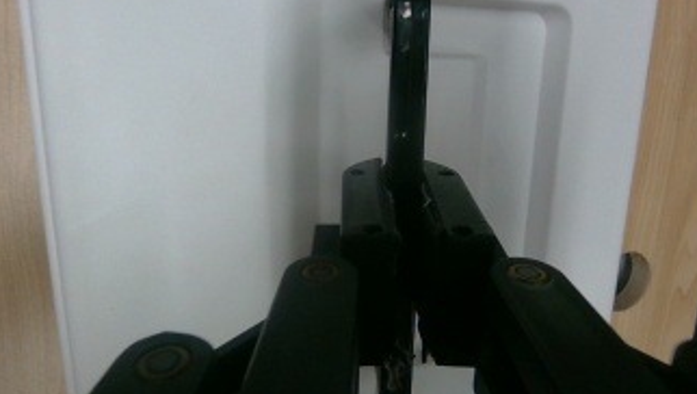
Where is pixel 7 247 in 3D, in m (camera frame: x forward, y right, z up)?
(0.240, -0.174, -0.026)

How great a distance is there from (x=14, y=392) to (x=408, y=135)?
28.2cm

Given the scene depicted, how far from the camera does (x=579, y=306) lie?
0.07m

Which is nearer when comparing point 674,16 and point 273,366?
point 273,366

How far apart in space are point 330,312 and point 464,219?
0.104 feet

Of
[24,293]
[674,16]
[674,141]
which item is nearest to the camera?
[24,293]

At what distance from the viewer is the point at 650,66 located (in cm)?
32.6

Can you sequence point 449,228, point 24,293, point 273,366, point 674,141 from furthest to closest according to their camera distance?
point 674,141 > point 24,293 > point 449,228 > point 273,366

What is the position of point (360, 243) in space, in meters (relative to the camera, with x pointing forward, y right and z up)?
(0.080, 0.002, -0.008)

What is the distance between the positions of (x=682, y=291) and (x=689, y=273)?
0.051 ft

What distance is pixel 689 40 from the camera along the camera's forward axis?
327 millimetres

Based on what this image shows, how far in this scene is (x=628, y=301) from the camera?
379mm

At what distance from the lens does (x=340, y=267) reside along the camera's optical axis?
7.7cm

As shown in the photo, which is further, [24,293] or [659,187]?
[659,187]

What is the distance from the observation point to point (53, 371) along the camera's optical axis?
0.859 ft

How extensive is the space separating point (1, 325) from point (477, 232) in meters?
0.27

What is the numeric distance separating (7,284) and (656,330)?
1.526 feet

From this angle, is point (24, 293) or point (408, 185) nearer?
point (408, 185)

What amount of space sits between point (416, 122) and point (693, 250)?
1.313ft

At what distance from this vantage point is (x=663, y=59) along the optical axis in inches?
12.80

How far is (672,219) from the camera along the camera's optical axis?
36.7 centimetres

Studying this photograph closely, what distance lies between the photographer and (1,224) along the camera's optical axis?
23.6cm

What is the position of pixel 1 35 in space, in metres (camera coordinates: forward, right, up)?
(0.215, -0.162, 0.075)
